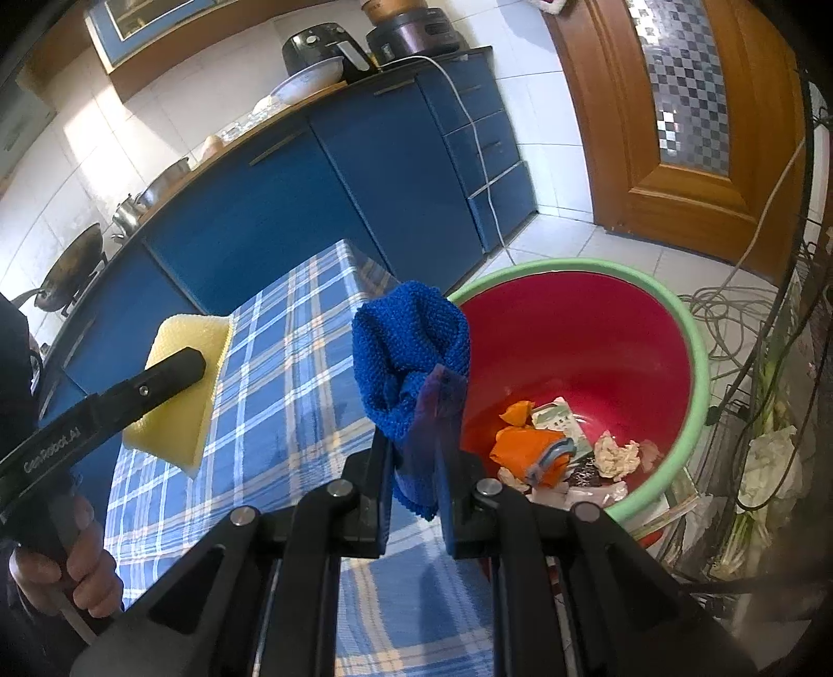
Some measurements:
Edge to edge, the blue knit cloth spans thirty-seven millimetres.
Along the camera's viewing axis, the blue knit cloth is one hundred eighteen millimetres out.
